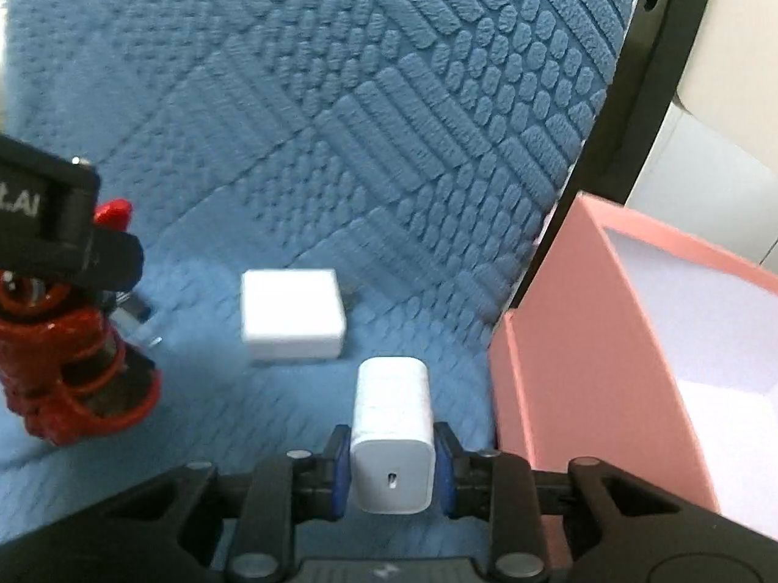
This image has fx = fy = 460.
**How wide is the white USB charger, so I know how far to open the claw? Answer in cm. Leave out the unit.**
2.3

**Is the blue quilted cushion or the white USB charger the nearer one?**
white USB charger

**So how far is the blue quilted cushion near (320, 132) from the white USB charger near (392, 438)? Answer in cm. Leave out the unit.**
16.7

